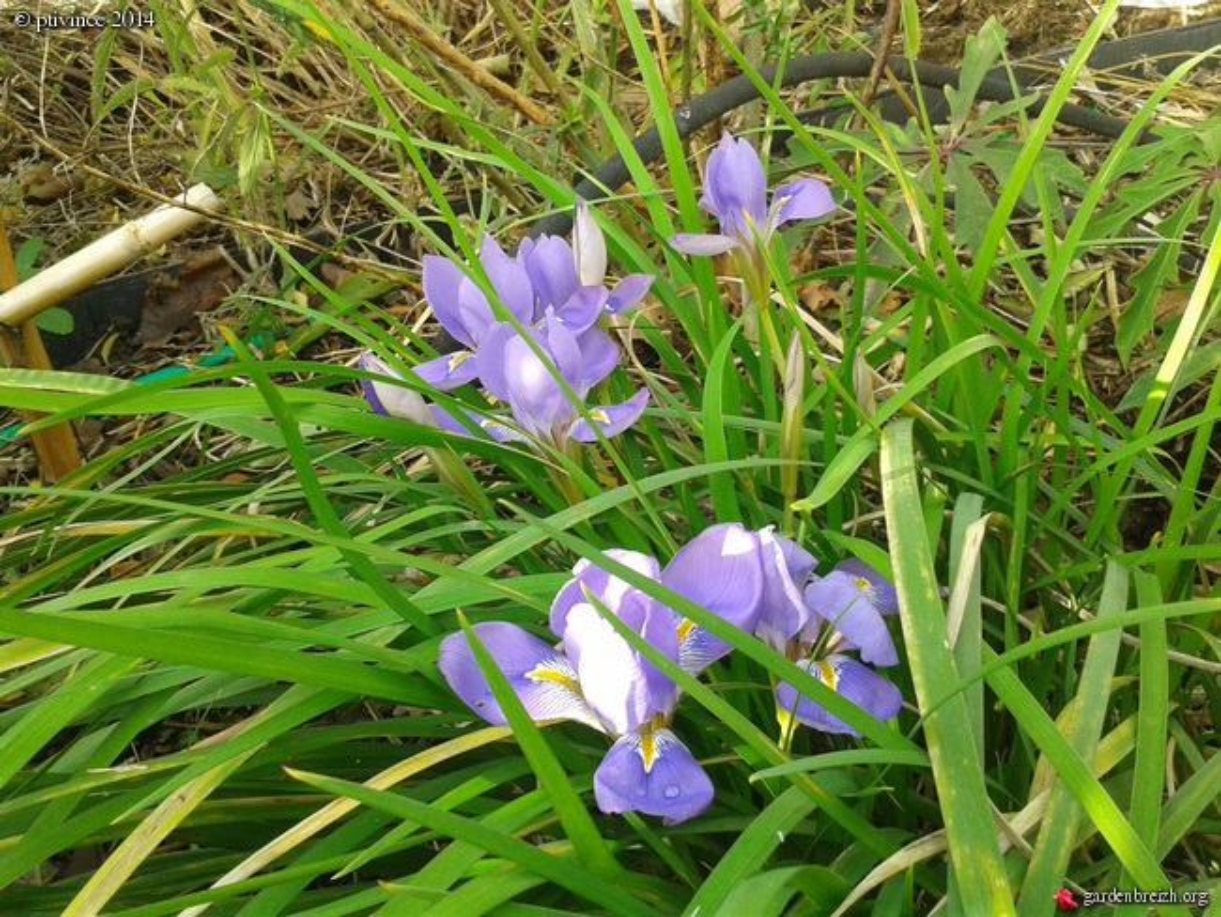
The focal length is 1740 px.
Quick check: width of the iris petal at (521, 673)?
26 millimeters

